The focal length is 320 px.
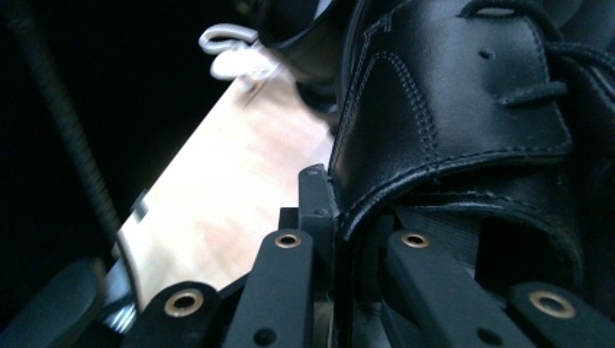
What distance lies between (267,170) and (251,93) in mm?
158

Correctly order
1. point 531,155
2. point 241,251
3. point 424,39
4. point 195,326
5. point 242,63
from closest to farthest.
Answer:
point 195,326 → point 531,155 → point 424,39 → point 241,251 → point 242,63

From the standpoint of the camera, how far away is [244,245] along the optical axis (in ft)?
1.282

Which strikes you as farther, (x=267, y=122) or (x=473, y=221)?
(x=267, y=122)

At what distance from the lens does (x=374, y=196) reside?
8.2 centimetres

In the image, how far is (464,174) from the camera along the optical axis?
0.083 meters

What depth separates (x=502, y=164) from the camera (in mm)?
77

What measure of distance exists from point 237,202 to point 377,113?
356 mm

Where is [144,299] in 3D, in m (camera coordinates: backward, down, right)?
(-0.434, 0.174, -0.225)

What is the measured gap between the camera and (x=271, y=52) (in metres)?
0.217

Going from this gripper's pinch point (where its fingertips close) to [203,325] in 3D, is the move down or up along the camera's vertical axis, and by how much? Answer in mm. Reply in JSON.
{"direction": "down", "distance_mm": 19}

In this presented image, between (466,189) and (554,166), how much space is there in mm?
24

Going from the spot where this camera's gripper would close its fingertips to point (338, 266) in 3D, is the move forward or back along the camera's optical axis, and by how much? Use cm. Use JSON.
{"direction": "back", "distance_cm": 2.9}

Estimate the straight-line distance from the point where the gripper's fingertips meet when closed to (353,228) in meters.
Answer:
0.031

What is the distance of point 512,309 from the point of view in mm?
57

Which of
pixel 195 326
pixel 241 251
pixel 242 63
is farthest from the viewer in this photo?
pixel 242 63

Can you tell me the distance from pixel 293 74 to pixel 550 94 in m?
0.184

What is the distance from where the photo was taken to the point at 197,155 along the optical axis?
511mm

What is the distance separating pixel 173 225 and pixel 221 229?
9.7cm

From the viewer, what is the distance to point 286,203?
1.269 feet

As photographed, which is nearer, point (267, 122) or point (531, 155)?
point (531, 155)

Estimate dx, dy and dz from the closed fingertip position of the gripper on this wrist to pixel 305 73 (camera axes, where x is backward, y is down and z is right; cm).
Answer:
(-11.7, -8.0, -1.0)

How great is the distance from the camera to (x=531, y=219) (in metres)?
0.075

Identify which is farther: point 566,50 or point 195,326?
point 566,50

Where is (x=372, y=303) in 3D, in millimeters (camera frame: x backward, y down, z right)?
(-83, 35, 17)

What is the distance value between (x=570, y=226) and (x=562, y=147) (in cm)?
2.0

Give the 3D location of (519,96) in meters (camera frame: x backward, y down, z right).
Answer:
(-0.083, -0.021, 0.057)
